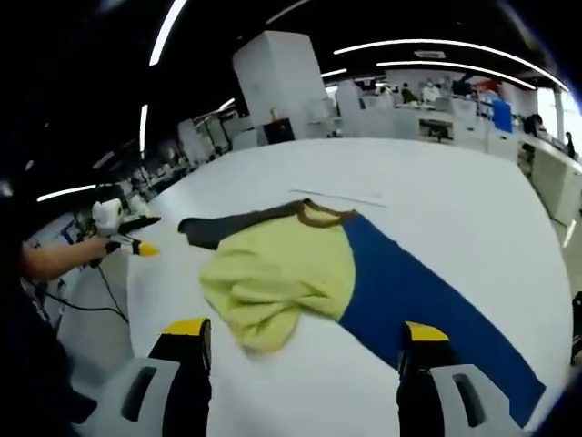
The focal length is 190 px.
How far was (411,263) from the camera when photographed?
241 mm

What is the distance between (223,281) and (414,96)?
18.669 feet

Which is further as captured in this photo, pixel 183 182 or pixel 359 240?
pixel 183 182

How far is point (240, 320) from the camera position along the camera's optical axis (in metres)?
0.209

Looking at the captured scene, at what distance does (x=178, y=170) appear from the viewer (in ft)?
14.539

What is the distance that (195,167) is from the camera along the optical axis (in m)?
4.718

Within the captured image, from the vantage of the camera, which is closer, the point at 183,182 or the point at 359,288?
the point at 359,288

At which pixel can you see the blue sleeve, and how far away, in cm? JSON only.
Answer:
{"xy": [427, 300], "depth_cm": 18.7}

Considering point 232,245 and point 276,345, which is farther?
point 232,245

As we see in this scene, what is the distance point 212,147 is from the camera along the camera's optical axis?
4893 millimetres

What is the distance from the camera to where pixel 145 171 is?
12.446 feet

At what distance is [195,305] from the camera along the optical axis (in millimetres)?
286

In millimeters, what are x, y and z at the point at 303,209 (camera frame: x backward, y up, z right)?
(-425, 52, 7)

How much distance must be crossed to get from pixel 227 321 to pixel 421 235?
1.071 ft

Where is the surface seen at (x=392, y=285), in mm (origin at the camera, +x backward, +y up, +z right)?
(-223, -67, 118)

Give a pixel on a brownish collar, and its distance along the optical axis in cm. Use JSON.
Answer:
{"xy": [323, 214], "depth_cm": 39.6}

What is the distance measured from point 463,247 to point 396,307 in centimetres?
16.3

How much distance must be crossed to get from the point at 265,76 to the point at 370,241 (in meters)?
3.499

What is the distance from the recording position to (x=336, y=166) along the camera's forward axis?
24.36 inches
